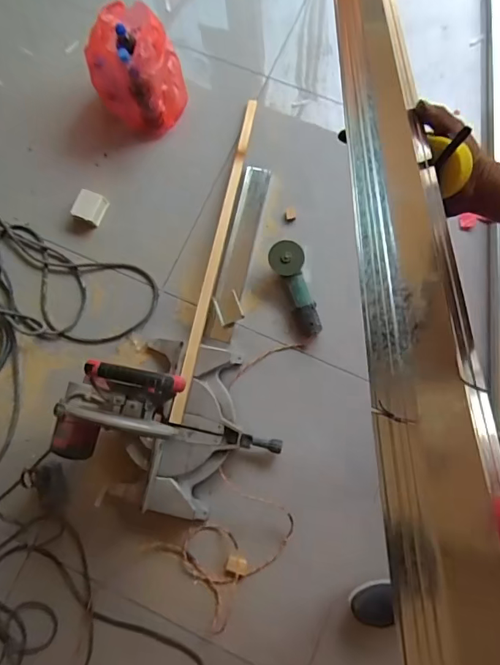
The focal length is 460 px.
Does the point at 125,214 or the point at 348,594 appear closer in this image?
the point at 348,594

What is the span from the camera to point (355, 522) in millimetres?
1213

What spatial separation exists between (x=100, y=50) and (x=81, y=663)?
1.605 metres

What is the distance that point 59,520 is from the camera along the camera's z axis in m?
1.272

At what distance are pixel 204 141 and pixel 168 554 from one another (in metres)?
1.226

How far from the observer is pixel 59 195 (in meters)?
1.389

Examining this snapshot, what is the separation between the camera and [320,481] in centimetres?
124.2

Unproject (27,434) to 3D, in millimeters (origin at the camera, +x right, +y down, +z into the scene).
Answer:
(-617, 284, 1302)

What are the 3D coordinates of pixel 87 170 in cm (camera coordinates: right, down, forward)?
(-49.4, -49.2, 139.2)

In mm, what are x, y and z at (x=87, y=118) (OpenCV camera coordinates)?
(-497, -656, 1396)

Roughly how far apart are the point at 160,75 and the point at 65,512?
1.239 metres

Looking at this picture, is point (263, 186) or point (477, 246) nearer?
point (477, 246)

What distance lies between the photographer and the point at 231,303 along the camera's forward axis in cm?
132.0

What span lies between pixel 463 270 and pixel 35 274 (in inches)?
48.49

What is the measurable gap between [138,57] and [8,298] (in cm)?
76.3

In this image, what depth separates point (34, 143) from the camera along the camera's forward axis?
1.415 metres

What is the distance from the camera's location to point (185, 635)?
3.982ft

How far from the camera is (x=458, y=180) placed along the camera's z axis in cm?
46.7

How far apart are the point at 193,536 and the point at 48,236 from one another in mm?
960

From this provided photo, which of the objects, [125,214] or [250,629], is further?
[125,214]

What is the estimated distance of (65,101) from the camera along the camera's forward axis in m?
1.434
